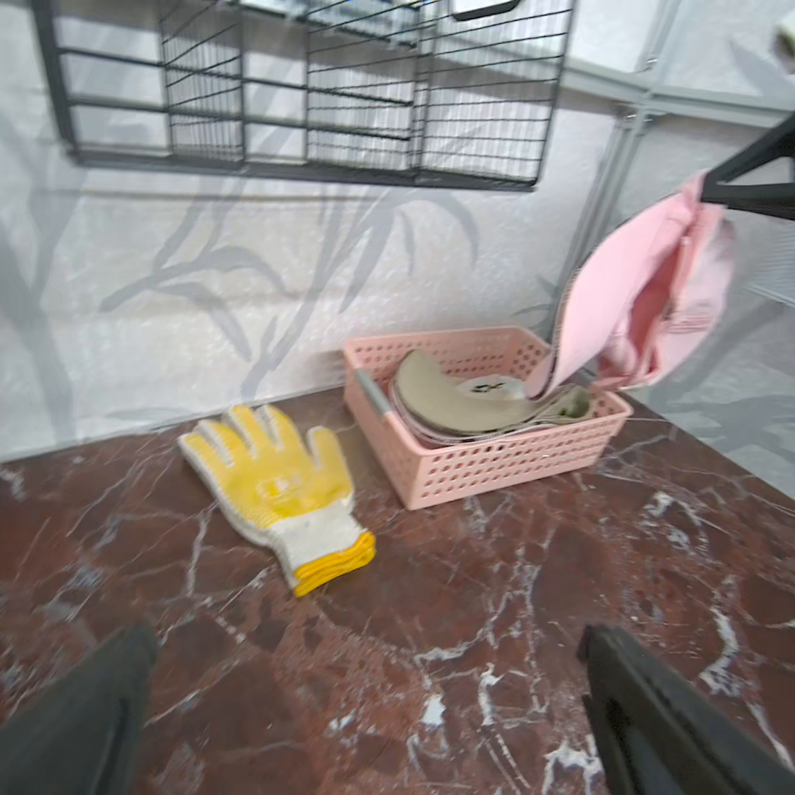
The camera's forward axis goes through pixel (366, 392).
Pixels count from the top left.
1. Using a camera-centered coordinate system with x right, y down, z forward, where is the glove, in millimetres?
(-82, 90, 439)
